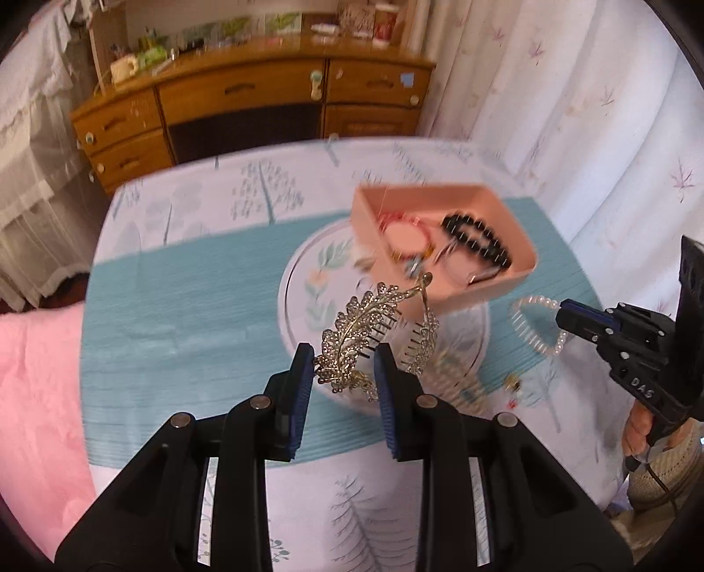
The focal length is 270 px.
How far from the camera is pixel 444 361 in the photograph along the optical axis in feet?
0.722

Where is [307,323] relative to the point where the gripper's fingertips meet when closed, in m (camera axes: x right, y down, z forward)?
(-0.032, 0.005, 0.098)

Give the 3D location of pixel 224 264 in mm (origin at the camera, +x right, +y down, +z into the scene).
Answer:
(-120, -13, 250)

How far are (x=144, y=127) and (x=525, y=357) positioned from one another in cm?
102.7

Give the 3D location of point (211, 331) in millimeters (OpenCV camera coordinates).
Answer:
(-117, 48, 213)

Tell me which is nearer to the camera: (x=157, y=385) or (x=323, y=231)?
(x=157, y=385)

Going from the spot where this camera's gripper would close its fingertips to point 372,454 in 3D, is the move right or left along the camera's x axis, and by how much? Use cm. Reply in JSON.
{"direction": "right", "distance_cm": 2.1}

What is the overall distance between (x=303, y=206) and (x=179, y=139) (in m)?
0.695

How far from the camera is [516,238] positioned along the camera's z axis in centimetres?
26.6

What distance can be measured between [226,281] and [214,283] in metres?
0.012

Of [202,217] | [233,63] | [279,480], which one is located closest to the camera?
[279,480]

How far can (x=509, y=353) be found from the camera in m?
0.228

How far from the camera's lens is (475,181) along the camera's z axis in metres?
0.375

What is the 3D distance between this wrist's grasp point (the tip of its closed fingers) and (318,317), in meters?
0.104

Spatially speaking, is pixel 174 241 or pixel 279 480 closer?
pixel 279 480

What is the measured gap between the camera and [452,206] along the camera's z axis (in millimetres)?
313

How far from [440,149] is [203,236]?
395mm

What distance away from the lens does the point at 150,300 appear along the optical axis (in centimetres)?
21.9

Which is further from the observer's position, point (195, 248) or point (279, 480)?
point (195, 248)

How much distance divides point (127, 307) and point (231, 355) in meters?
0.133

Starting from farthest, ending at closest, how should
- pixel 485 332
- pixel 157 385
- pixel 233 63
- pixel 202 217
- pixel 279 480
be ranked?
pixel 233 63
pixel 202 217
pixel 485 332
pixel 157 385
pixel 279 480

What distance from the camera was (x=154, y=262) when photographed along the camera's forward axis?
9.52 inches

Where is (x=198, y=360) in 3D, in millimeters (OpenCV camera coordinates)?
(-125, 71, 198)

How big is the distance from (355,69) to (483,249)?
0.701 metres

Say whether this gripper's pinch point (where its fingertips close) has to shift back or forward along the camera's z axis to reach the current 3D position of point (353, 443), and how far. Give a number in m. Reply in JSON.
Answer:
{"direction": "forward", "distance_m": 0.048}

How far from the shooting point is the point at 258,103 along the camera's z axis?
650 millimetres

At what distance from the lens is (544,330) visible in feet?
0.803
